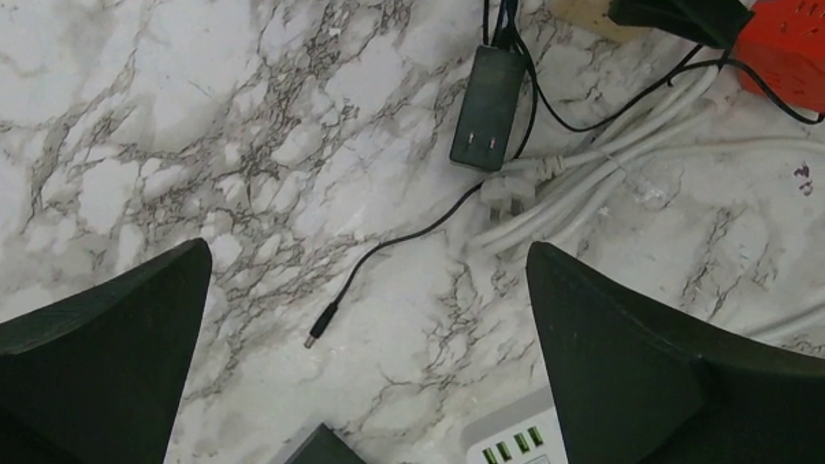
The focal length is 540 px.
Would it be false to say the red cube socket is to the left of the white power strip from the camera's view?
yes
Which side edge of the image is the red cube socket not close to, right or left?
left
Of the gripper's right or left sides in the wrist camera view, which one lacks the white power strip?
left
